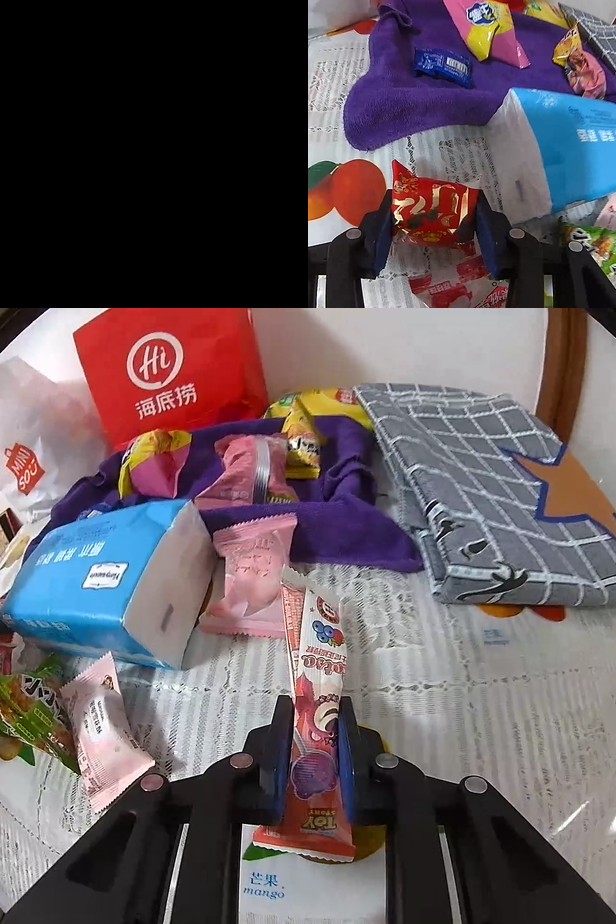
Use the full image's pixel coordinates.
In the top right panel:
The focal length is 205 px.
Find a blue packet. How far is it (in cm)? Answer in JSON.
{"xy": [441, 67], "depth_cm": 18.3}
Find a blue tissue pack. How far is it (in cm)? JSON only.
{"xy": [587, 145], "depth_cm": 10.9}
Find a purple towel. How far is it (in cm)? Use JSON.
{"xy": [398, 98], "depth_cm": 14.0}
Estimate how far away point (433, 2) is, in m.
0.248
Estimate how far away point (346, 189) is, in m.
0.136
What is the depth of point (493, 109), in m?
0.160
